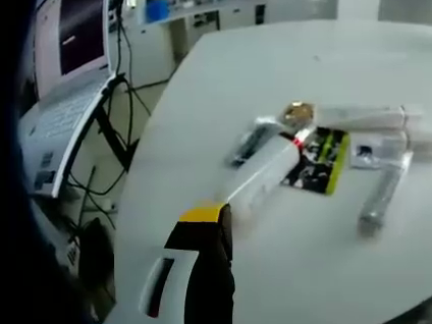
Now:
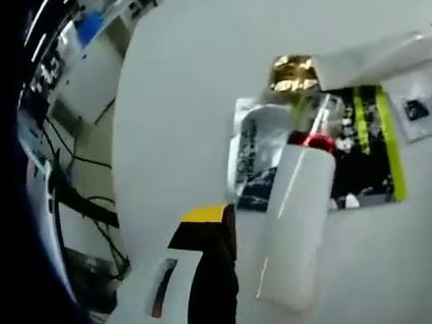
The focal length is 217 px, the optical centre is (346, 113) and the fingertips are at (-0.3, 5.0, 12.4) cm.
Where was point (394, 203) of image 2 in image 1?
[324, 195]
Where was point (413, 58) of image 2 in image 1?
[379, 124]
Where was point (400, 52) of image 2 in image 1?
[372, 118]
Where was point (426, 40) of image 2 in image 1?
[392, 114]
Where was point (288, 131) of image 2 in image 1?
[280, 132]
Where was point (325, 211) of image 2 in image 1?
[279, 180]
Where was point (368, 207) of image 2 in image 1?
[307, 190]
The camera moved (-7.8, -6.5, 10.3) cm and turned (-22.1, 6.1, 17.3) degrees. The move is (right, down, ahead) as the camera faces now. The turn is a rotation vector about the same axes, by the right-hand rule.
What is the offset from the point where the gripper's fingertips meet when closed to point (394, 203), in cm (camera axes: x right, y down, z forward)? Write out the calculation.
Same point in image 1: (324, 195)
Lens distortion: small
Corrected for the turn = (324, 195) rotated by (22.1, -6.1, -17.3) degrees = (315, 115)
Parallax in y = 115 - 203 = -88 px
Pixels from centre = 115 - 113 = 2 px
Depth = (focal length × move down - pixels from centre × move ahead) / parallax = (217 × (-6.5) - 2 × 10.3) / (-88) = (-1410.5 - 20.6) / (-88) = -1431.1 / (-88) = 16.3 cm
Right of the camera ≈ 3.9 cm
Down from the camera ≈ 7.3 cm
Offset = (right, down, depth) - fingertips = (3.9, 7.3, 16.3) - (-0.3, 5.0, 12.4) = (4.2, 2.3, 3.9) cm
Between the fingers? no
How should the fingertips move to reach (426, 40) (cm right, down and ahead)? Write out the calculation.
Same point in image 1: (392, 114)
Lens distortion: too large to triangulate
Estimated depth ≈ 22.9 cm
Right of the camera ≈ 9.3 cm
Down from the camera ≈ -8.5 cm
Offset = (right, down, depth) - fingertips = (9.3, -8.5, 22.9) - (-0.3, 5.0, 12.4) = (9.6, -13.5, 10.5) cm
Between the fingers? no
